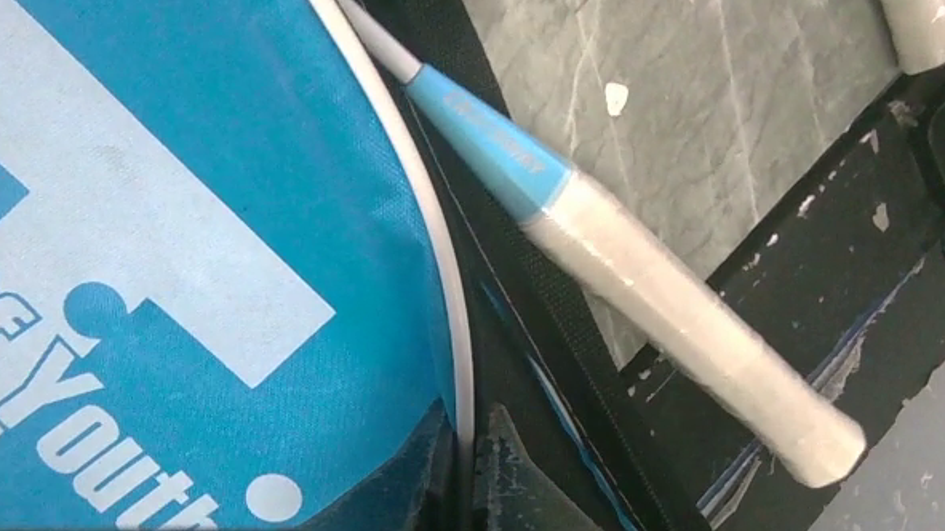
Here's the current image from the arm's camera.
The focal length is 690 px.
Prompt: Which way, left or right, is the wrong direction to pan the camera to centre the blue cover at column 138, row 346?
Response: right

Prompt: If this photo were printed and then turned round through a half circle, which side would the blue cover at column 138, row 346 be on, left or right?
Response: right

